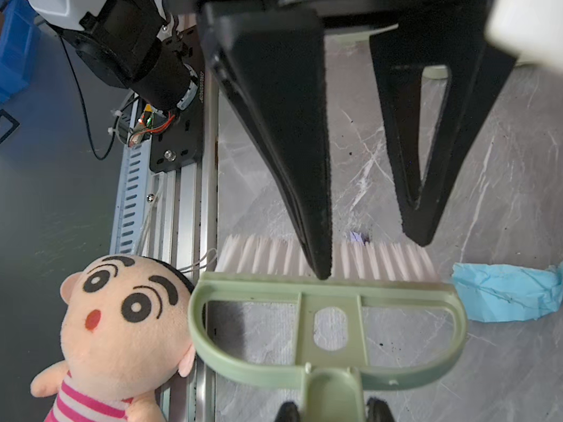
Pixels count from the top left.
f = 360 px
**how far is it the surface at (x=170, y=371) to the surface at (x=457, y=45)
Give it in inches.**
It comes to 12.1 inches.

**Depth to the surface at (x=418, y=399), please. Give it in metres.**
That's 0.251 metres.

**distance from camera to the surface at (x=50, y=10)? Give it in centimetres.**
The camera is 33.5 centimetres from the surface at (x=50, y=10).

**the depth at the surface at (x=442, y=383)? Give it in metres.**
The surface at (x=442, y=383) sits about 0.246 metres away.

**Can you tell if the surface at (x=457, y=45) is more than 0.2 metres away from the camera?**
Nope.

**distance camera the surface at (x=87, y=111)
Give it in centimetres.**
Depth: 57.3 centimetres.

